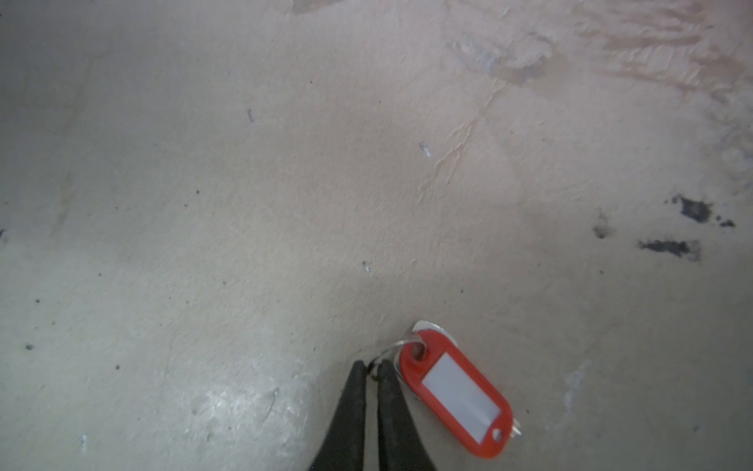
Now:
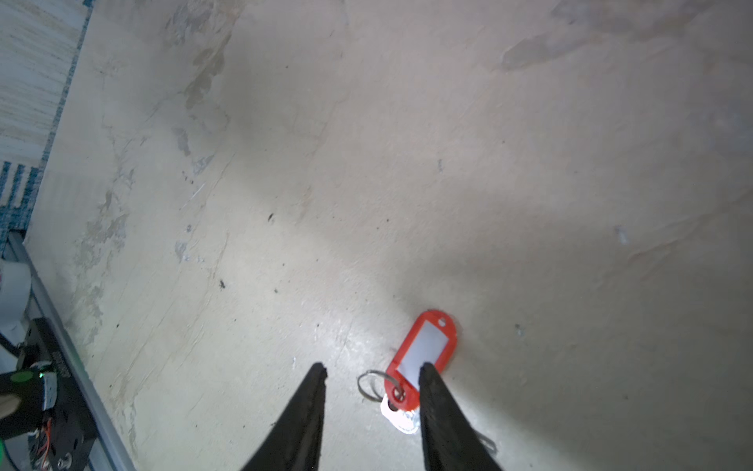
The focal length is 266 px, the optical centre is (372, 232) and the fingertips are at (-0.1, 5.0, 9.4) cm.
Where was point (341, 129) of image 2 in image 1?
[108, 90]
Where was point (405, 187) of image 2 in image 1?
[214, 148]
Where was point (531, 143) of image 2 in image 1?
[337, 81]
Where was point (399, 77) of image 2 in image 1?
[180, 22]
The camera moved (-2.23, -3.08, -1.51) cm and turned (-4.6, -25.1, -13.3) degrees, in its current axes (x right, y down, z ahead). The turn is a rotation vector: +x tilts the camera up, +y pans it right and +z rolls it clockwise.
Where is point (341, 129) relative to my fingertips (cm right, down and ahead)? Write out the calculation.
In image 1: (108, 90)
Lens distortion: small
With the camera's turn undone = (108, 90) rotated by (4.6, 25.1, 13.3) degrees = (300, 64)
Parallax in y = 64 - 129 = -65 px
Pixels from centre = 64 - 232 = -168 px
Depth = (focal length · move down - pixels from centre · move ahead) / parallax = (266 · (-3.08) - (-168) · (-1.51)) / (-65) = (-819.28 - 253.68) / (-65) = -1072.96 / (-65) = 16.5 cm
Right of the camera ≈ -1.9 cm
Down from the camera ≈ -6.0 cm
From the fingertips = (right, down, depth) - fingertips = (-1.9, -6.0, 16.5) - (-0.1, 5.0, 9.4) = (-1.8, -11.0, 7.1) cm
If I closed now, would that point be between the fingertips? no
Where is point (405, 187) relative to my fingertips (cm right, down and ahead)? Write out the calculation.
In image 1: (214, 148)
Lens distortion: small
With the camera's turn undone = (214, 148) rotated by (4.6, 25.1, 13.3) degrees = (365, 118)
Parallax in y = 118 - 187 = -69 px
Pixels from centre = 118 - 232 = -114 px
Depth = (focal length · move down - pixels from centre · move ahead) / parallax = (266 · (-3.08) - (-114) · (-1.51)) / (-69) = (-819.28 - 172.14) / (-69) = -991.42 / (-69) = 14.4 cm
Right of the camera = (x - centre x) · depth / focal length = (405 - 372) · 14.4 / 266 = 1.8 cm
Down from the camera = (y - centre y) · depth / focal length = (187 - 232) · 14.4 / 266 = -2.4 cm
From the fingertips = (right, down, depth) - fingertips = (1.8, -2.4, 14.4) - (-0.1, 5.0, 9.4) = (1.9, -7.4, 5.0) cm
If I closed now, would that point be between the fingertips? no
